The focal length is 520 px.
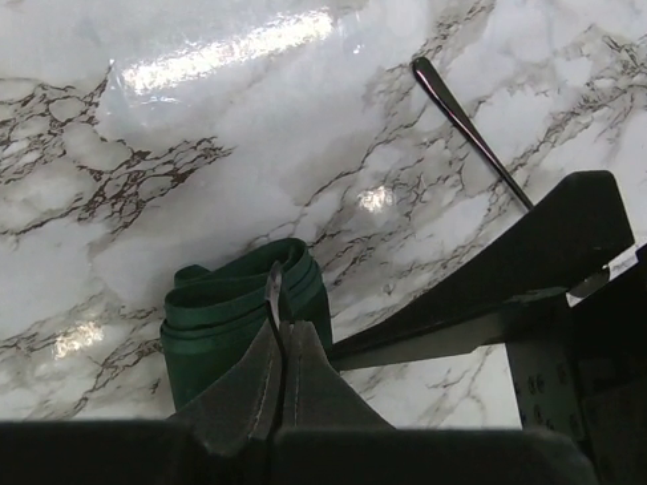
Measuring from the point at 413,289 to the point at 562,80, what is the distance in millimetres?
159

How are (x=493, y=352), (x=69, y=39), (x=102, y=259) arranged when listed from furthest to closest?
1. (x=493, y=352)
2. (x=102, y=259)
3. (x=69, y=39)

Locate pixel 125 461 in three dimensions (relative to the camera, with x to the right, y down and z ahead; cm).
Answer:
(-1.3, 1.4, 3.2)

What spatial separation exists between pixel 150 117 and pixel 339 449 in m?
0.20

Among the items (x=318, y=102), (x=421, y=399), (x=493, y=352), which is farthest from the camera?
(x=493, y=352)

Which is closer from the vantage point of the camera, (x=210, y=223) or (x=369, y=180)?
(x=210, y=223)

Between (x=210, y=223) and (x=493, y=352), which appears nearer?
(x=210, y=223)

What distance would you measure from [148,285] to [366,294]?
116mm

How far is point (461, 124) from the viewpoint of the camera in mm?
290

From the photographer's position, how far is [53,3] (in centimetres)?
19.0

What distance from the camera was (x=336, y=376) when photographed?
99 millimetres

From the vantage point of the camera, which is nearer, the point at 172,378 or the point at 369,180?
the point at 172,378

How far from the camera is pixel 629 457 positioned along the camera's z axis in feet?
0.41

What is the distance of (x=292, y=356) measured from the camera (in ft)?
0.36

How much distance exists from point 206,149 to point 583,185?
0.508ft

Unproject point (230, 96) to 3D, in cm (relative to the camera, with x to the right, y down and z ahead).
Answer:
(-4.0, -6.3, 22.8)

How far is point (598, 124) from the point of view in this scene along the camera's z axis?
0.35 metres

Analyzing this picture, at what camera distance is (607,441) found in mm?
135

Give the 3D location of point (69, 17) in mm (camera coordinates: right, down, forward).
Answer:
(-94, -83, 193)

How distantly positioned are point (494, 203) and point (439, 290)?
174 millimetres

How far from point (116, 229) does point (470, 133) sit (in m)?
0.20

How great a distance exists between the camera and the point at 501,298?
0.475 ft

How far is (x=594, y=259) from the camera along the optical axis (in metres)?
0.12
